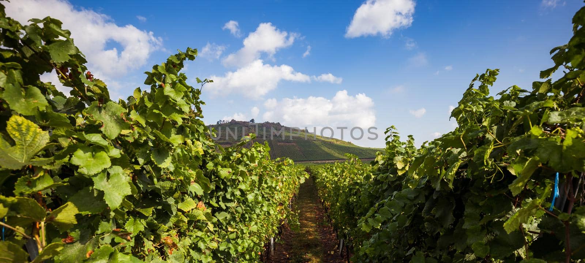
Measured side to side, is the grape leaf at pixel (113, 186) larger than 60 millimeters? yes
Let me know the depth of the blue plastic tie at pixel (555, 193). Report lengths in mm. Use a full sentence. From the viewpoint of this photo, the blue plastic tie at pixel (555, 193) is 851 millimeters away.
What's the as-the-crow-flies distance from the blue plastic tie at pixel (555, 193) to the grape leaf at pixel (113, 186), in mm? Use a full sentence. The Euclidean distance from the blue plastic tie at pixel (555, 193) to the grape leaf at pixel (113, 186) measures 1339 millimeters.
Find the true width of the blue plastic tie at pixel (555, 193). Report lengths in mm. Use a full sentence. The blue plastic tie at pixel (555, 193) has a width of 16 millimeters.
